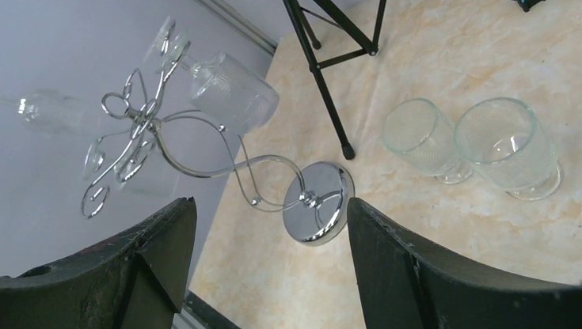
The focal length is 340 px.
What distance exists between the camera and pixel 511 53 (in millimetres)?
447

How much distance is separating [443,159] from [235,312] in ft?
1.550

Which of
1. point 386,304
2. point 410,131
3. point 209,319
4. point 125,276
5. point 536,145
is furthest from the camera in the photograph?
point 209,319

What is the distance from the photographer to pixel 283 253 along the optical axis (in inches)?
23.99

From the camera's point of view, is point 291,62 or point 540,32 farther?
point 291,62

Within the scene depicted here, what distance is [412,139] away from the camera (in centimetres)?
38.5

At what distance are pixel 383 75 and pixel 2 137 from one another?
2.336 ft

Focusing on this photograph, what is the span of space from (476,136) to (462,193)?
0.116m

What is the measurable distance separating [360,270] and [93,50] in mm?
790

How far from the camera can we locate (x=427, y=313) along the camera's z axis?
7.4 centimetres

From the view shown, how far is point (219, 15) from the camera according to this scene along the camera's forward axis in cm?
89.4

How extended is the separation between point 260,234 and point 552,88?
50.9 cm

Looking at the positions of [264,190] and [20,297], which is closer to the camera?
[20,297]

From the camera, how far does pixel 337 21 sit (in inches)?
22.16

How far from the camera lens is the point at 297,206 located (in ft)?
1.982

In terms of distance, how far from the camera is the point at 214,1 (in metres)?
0.867

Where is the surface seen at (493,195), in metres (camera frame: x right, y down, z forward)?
(0.231, 0.036, 0.398)

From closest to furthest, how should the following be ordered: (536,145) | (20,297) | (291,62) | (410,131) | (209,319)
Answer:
(20,297) < (536,145) < (410,131) < (209,319) < (291,62)

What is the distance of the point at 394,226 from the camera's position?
0.109m

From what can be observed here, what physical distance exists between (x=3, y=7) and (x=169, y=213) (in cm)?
77.0

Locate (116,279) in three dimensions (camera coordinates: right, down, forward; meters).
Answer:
(-0.039, 0.025, 0.074)

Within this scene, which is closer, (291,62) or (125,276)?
(125,276)

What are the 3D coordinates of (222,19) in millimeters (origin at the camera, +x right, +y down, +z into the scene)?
(-186, -391, 903)
